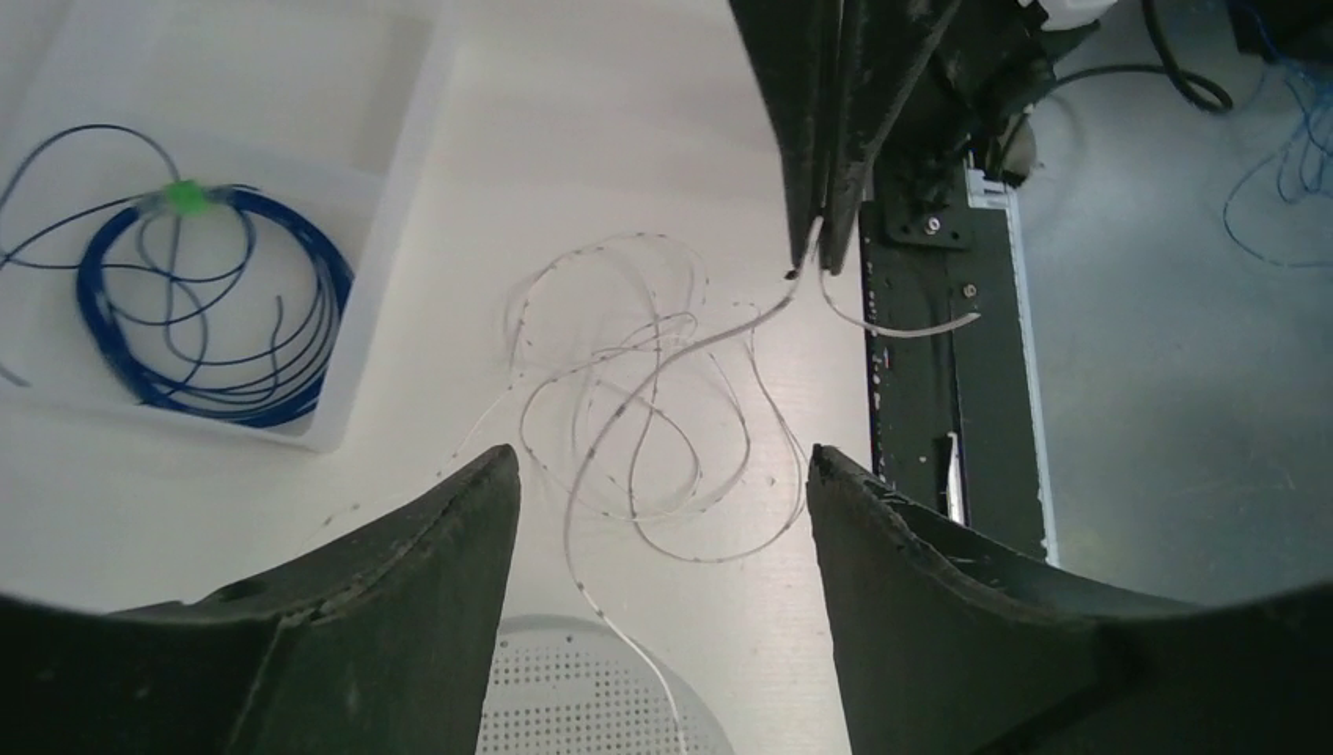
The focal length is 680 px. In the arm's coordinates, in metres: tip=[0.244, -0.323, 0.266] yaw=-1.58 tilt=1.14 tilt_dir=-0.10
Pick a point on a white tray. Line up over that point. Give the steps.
White tray: pixel (378, 235)
Going straight down, the gripper lands at: (578, 519)
Gap right in the image: about -0.123 m
Gap up in the image: about 0.162 m
Image right, in the arm's axes = (cos(yaw), sin(yaw)) = (cos(-1.58), sin(-1.58)) = (-0.009, -1.000)
Image up, in the arm's axes = (-sin(yaw), cos(yaw)) = (1.000, -0.009)
Move = gap right * image right + gap up * image up = -0.123 * (-0.009, -1.000) + 0.162 * (1.000, -0.009) = (0.163, 0.122) m
Goal = tip + move = (0.244, -0.323) + (0.163, 0.122) = (0.407, -0.201) m
Length of the move = sqrt(0.163^2 + 0.122^2) = 0.204 m
Lined up already (within 0.02 m)? 0.204 >= 0.02, so no
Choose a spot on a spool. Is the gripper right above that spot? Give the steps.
Spool: pixel (582, 694)
Going straight down, the gripper lands at: (578, 519)
Gap right in the image: about -0.001 m
Gap up in the image: about -0.083 m
Image right, in the arm's axes = (cos(yaw), sin(yaw)) = (cos(-1.58), sin(-1.58)) = (-0.009, -1.000)
Image up, in the arm's axes = (-sin(yaw), cos(yaw)) = (1.000, -0.009)
Move = gap right * image right + gap up * image up = -0.001 * (-0.009, -1.000) + (-0.083) * (1.000, -0.009) = (-0.083, 0.002) m
Goal = tip + move = (0.244, -0.323) + (-0.083, 0.002) = (0.161, -0.321) m
Length of the move = sqrt((-0.083)^2 + 0.002^2) = 0.083 m
Lined up (within 0.02 m)? 0.083 >= 0.02, so no
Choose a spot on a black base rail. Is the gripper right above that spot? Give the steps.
Black base rail: pixel (943, 362)
Going straight down, the gripper lands at: (578, 519)
Gap right in the image: about 0.249 m
Gap up in the image: about 0.107 m
Image right, in the arm's axes = (cos(yaw), sin(yaw)) = (cos(-1.58), sin(-1.58)) = (-0.009, -1.000)
Image up, in the arm's axes = (-sin(yaw), cos(yaw)) = (1.000, -0.009)
Move = gap right * image right + gap up * image up = 0.249 * (-0.009, -1.000) + 0.107 * (1.000, -0.009) = (0.105, -0.250) m
Goal = tip + move = (0.244, -0.323) + (0.105, -0.250) = (0.349, -0.573) m
Length of the move = sqrt(0.105^2 + (-0.250)^2) = 0.271 m
Lined up (within 0.02 m)? 0.271 >= 0.02, so no
